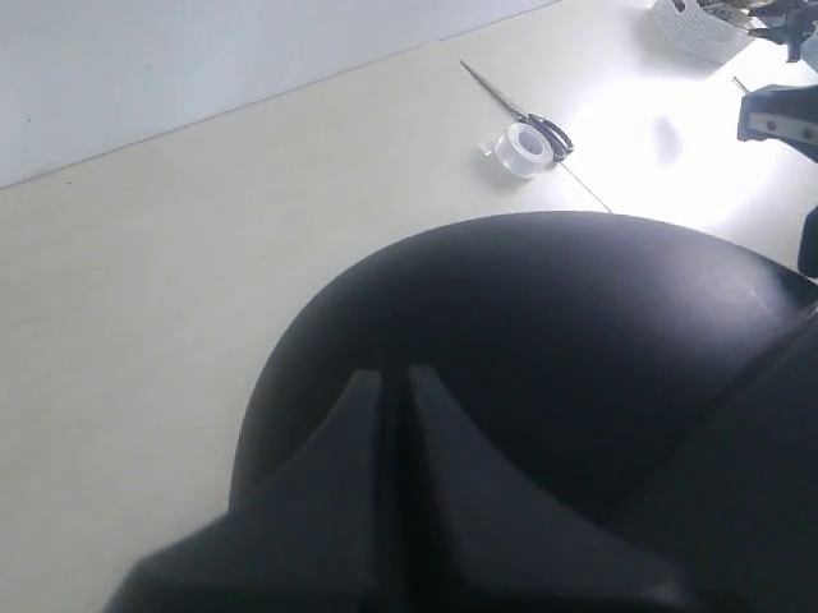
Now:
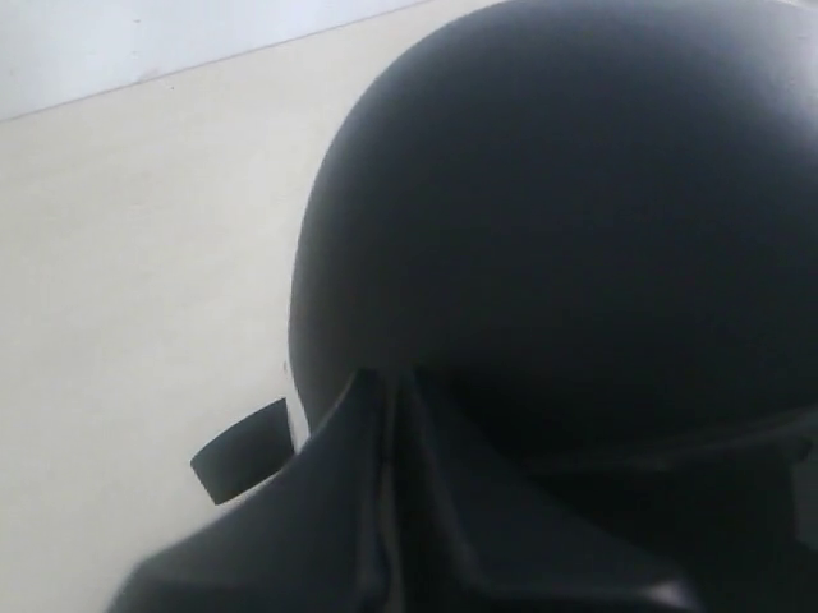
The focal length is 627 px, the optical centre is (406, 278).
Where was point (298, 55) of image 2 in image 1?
[218, 139]
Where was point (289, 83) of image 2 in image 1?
[210, 171]
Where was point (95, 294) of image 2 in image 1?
out of view
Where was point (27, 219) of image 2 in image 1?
out of view
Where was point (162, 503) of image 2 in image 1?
out of view
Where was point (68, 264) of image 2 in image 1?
out of view
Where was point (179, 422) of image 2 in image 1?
[102, 573]
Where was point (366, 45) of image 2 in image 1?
[288, 126]
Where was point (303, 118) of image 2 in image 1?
[226, 208]
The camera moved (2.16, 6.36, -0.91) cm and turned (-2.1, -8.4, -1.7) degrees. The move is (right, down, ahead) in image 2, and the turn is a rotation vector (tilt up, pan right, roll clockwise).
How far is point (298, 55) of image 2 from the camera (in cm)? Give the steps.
Same point in image 1: (218, 139)
Lens distortion: small
Without the rotation = (218, 139) rotated by (2.1, 8.4, 1.7) degrees = (318, 115)
Parallax in y = 115 − 55 = 60 px
Pixels from centre = 115 − 278 = -163 px
Depth = (focal length × move down − pixels from centre × move ahead) / parallax = (627 × 6.36 − (-163) × (-0.91)) / 60 = (3987.72 − 148.33) / 60 = 3839.39 / 60 = 64.0 cm
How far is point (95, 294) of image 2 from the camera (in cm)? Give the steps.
Same point in image 1: out of view, so can't triangulate
Depth ≈ 45.4 cm
